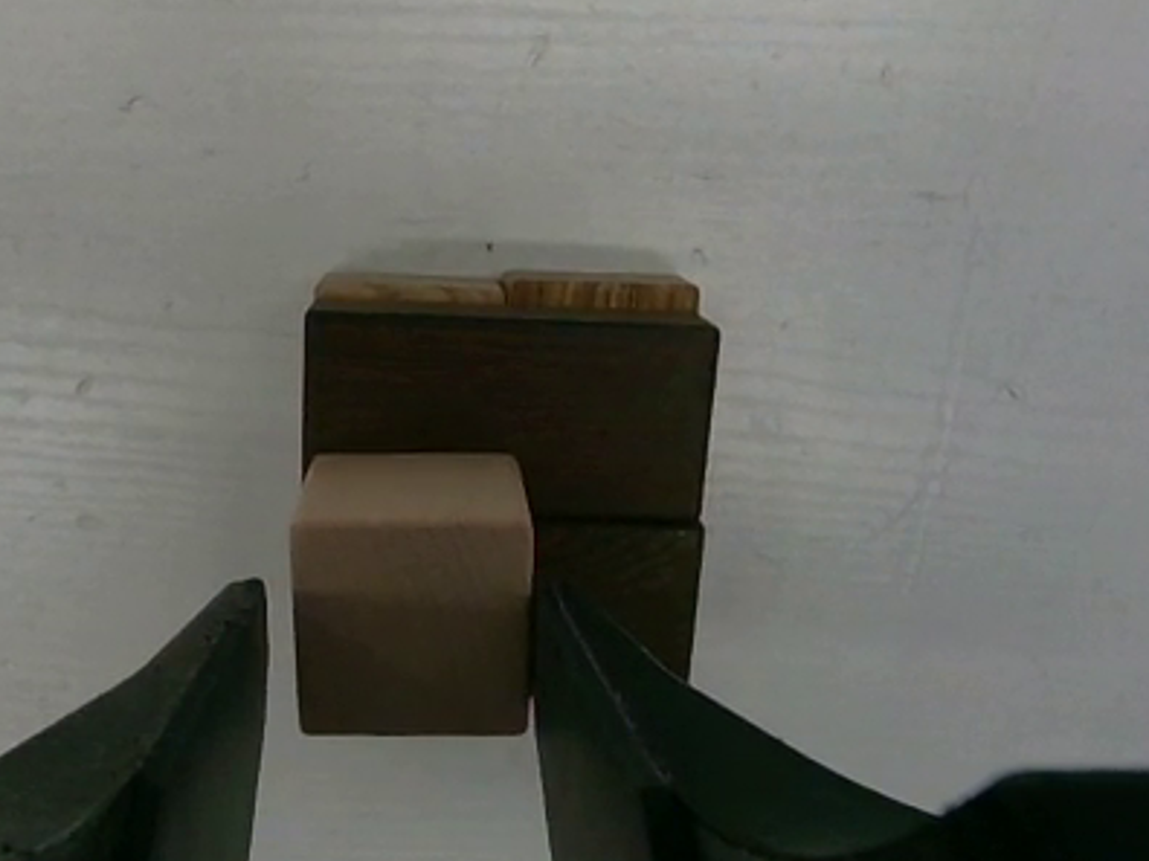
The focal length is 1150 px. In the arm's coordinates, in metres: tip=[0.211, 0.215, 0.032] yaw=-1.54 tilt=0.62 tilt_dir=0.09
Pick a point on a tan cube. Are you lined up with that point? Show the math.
Tan cube: pixel (410, 595)
Spot straight below the gripper: (407, 589)
Offset right in the image ≈ 0.001 m
Offset up in the image ≈ 0.001 m
Image right, in the arm's axes = (cos(yaw), sin(yaw)) = (cos(-1.54), sin(-1.54)) = (0.031, -1.000)
Image up, in the arm's axes = (-sin(yaw), cos(yaw)) = (1.000, 0.031)
Move = offset right · image right + offset up · image up = 0.001 · (0.031, -1.000) + 0.001 · (1.000, 0.031) = (0.001, -0.001) m
Target = tip + move = (0.211, 0.215) + (0.001, -0.001) = (0.212, 0.214) m
Distance to move = √(0.001² + (-0.001)²) = 0.001 m
Lined up (within 0.02 m)? 0.001 < 0.02, so yes
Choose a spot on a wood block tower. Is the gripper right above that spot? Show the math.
Wood block tower: pixel (512, 407)
Spot straight below the gripper: (407, 589)
Offset right in the image ≈ 0.014 m
Offset up in the image ≈ 0.020 m
Image right, in the arm's axes = (cos(yaw), sin(yaw)) = (cos(-1.54), sin(-1.54)) = (0.031, -1.000)
Image up, in the arm's axes = (-sin(yaw), cos(yaw)) = (1.000, 0.031)
Move = offset right · image right + offset up · image up = 0.014 · (0.031, -1.000) + 0.020 · (1.000, 0.031) = (0.020, -0.013) m
Target = tip + move = (0.211, 0.215) + (0.020, -0.013) = (0.231, 0.202) m
Distance to move = √(0.020² + (-0.013)²) = 0.024 m
Lined up (within 0.02 m)? 0.024 ≥ 0.02, so no
